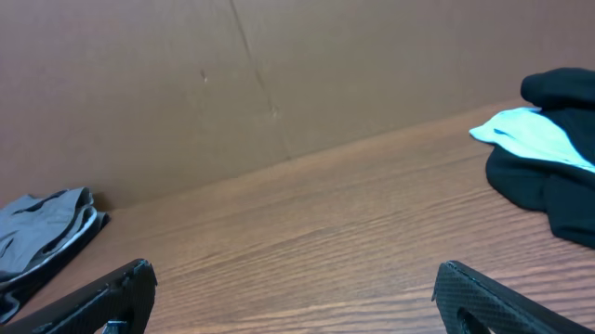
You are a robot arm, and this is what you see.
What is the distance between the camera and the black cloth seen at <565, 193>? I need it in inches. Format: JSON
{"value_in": 11.9}
